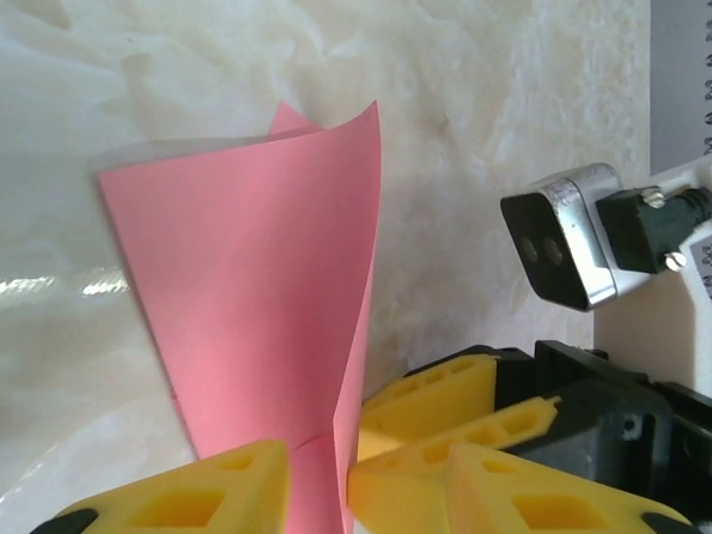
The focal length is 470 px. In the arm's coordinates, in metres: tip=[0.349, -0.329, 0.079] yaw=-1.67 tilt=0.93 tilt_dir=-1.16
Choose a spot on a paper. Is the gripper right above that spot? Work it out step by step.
Paper: at (248, 242)
Spot straight below the gripper: (204, 404)
Gap right in the picture ≈ 0.015 m
Gap up in the picture ≈ 0.046 m
Picture right, in the arm's axes = (cos(yaw), sin(yaw)) = (cos(-1.67), sin(-1.67)) = (-0.099, -0.995)
Picture up, in the arm's axes = (-sin(yaw), cos(yaw)) = (0.995, -0.099)
Move = gap right · picture right + gap up · picture up = 0.015 · (-0.099, -0.995) + 0.046 · (0.995, -0.099) = (0.044, -0.019) m
New position = tip + move = (0.349, -0.329) + (0.044, -0.019) = (0.393, -0.348) m
Length of the move = √(0.044² + (-0.019)²) = 0.048 m
Lined up (within 0.02 m)? 0.048 ≥ 0.02, so no
